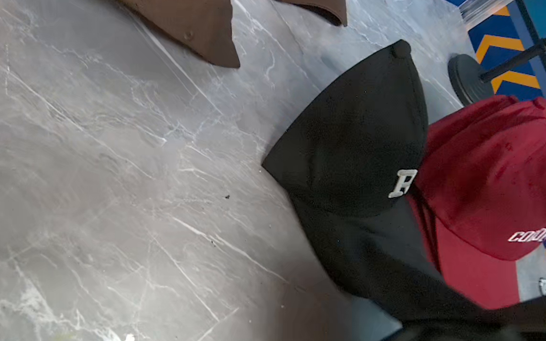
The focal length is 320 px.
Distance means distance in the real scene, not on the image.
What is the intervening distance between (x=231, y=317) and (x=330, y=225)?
0.432 ft

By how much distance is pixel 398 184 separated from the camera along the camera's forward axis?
333 millimetres

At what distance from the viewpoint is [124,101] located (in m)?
0.267

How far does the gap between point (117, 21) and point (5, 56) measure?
100 mm

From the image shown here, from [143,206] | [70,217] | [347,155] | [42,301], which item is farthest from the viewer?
[347,155]

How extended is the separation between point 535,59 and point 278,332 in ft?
2.516

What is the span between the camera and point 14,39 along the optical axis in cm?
23.1

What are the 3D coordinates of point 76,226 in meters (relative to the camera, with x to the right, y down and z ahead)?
(-0.143, 0.038, 0.214)

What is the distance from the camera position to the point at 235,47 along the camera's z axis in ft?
1.194

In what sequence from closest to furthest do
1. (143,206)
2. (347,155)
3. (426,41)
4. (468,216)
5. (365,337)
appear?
(143,206) < (347,155) < (365,337) < (468,216) < (426,41)

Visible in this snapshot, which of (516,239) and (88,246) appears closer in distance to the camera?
(88,246)

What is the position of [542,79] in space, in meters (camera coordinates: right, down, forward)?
(0.522, -0.165, 0.730)

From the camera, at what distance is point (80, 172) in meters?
0.228

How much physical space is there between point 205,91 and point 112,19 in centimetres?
10.3

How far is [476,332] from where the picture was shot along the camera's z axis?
0.153 m

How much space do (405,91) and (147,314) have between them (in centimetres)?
27.8

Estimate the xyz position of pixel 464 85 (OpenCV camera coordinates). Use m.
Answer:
(0.327, -0.136, 0.624)

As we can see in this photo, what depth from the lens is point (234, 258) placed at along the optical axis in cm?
27.9

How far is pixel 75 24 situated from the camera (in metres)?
0.264

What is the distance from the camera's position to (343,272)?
1.084 feet

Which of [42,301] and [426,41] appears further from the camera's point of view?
[426,41]

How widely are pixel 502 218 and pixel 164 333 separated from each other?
0.370m

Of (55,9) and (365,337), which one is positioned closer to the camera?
(55,9)
